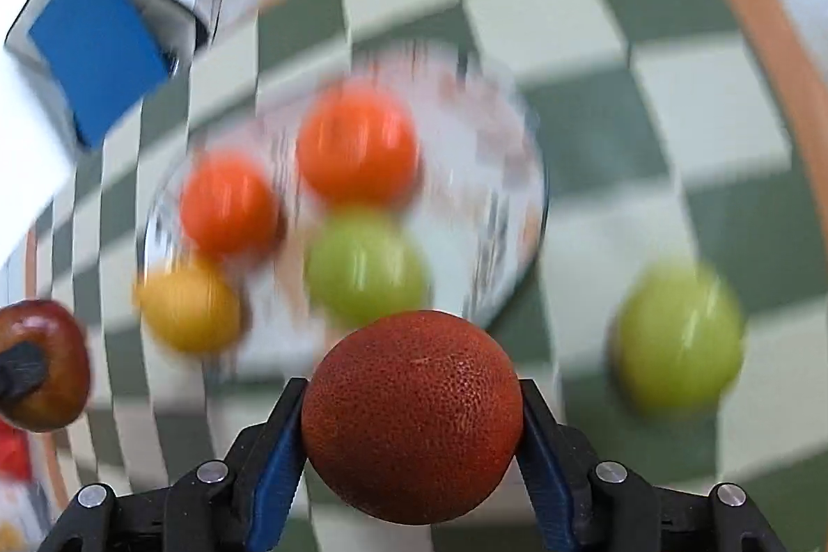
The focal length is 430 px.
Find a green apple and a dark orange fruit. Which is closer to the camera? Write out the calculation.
Green apple: at (365, 266), depth ≈ 16.6 cm
Dark orange fruit: at (413, 418), depth ≈ 8.6 cm
Compare the depths: 8.6 < 16.6
Answer: dark orange fruit
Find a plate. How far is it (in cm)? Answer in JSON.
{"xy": [503, 168], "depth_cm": 19.6}
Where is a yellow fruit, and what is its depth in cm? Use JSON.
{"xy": [189, 304], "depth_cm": 19.5}
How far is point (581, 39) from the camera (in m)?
0.193
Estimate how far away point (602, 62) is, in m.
0.189
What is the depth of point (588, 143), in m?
0.190
